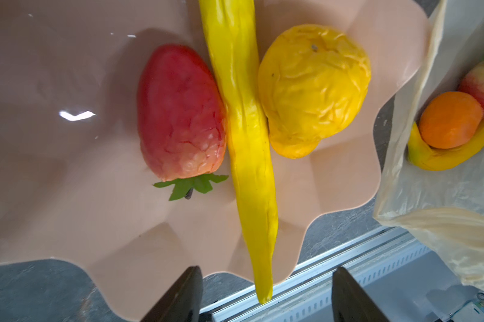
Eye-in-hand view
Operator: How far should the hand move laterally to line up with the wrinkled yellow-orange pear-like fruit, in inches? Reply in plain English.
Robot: It's 1.0 in right.
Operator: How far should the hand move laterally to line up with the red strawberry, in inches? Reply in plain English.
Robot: It's 1.8 in left.
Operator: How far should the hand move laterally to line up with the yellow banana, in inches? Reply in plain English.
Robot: It's 0.5 in left.
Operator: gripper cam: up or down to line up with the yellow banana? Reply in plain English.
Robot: Shift up.
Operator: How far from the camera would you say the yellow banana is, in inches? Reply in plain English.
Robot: Estimated at 5.2 in.
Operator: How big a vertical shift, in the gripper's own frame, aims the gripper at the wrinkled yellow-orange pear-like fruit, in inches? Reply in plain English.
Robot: Around 2.9 in up, I think.
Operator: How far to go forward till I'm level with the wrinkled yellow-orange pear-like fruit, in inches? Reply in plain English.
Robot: 1.7 in ahead.
